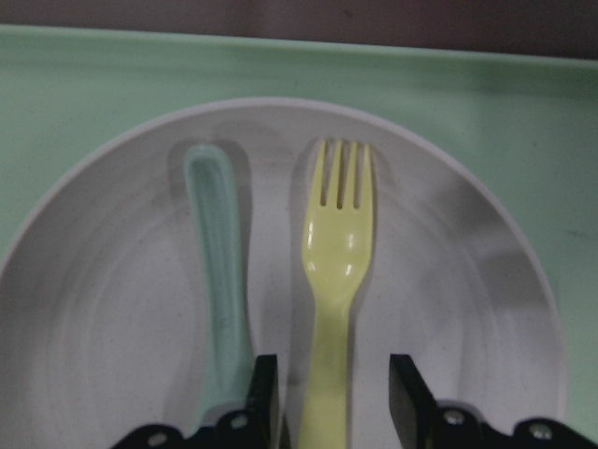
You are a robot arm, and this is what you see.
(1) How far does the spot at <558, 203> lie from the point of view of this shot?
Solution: Its depth is about 0.169 m.
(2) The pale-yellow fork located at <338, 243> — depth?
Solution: Somewhere near 0.157 m.
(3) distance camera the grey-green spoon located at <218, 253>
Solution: Somewhere near 0.161 m.
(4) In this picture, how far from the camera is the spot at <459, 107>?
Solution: I'd estimate 0.165 m.
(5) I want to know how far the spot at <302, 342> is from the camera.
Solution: The spot at <302, 342> sits about 0.167 m away.
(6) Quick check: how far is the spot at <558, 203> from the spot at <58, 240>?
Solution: Roughly 0.185 m in a straight line.
